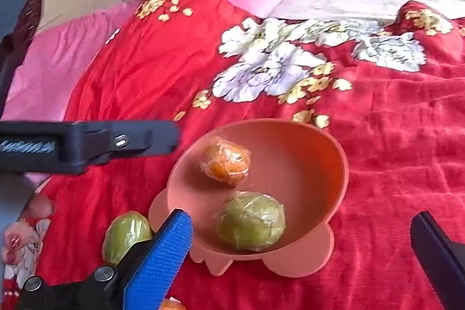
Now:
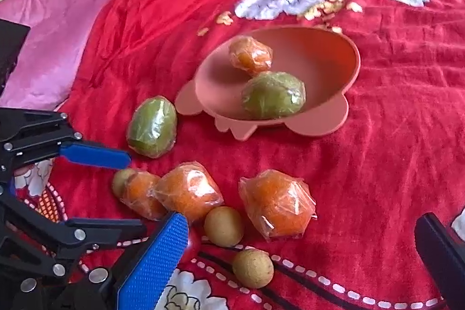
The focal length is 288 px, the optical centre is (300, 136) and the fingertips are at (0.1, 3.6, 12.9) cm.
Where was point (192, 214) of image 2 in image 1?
out of view
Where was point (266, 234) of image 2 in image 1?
out of view
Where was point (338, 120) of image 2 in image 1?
[321, 259]
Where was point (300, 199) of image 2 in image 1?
out of view
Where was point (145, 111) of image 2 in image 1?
[116, 233]
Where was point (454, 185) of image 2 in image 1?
out of view
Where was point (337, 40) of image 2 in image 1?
[320, 140]
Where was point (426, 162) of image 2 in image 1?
[419, 305]
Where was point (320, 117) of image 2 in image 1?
[300, 255]
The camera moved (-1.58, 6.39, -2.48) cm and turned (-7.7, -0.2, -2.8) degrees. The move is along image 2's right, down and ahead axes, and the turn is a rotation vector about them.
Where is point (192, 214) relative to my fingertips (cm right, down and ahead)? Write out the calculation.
In image 1: out of view, so can't triangulate
Depth ≈ 16.7 cm
Right of the camera ≈ -6.8 cm
Down from the camera ≈ 4.9 cm
From the fingertips = (right, down, depth) − fingertips = (-6.8, 4.9, 16.7) − (0.1, 3.6, 12.9) = (-6.9, 1.3, 3.8) cm
Between the fingers? no
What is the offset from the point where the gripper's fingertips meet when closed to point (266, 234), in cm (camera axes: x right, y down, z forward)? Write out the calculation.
In image 1: out of view, so can't triangulate
Depth ≈ 14.9 cm
Right of the camera ≈ -1.9 cm
Down from the camera ≈ 5.3 cm
From the fingertips = (right, down, depth) − fingertips = (-1.9, 5.3, 14.9) − (0.1, 3.6, 12.9) = (-2.0, 1.7, 2.0) cm
Between the fingers? no
